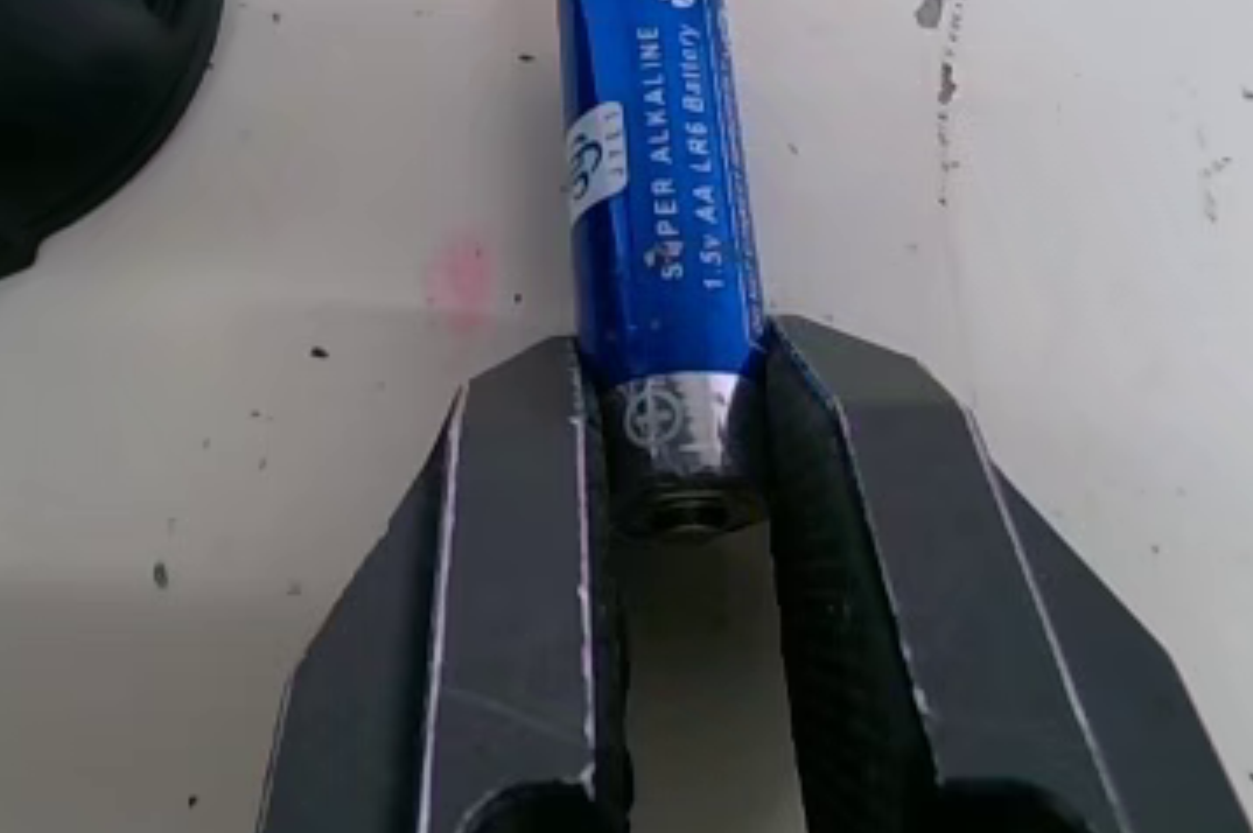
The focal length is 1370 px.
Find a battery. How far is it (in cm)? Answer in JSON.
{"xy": [670, 299], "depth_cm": 9.5}
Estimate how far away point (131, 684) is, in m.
0.091
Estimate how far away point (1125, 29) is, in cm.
12.0
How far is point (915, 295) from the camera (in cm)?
10.6
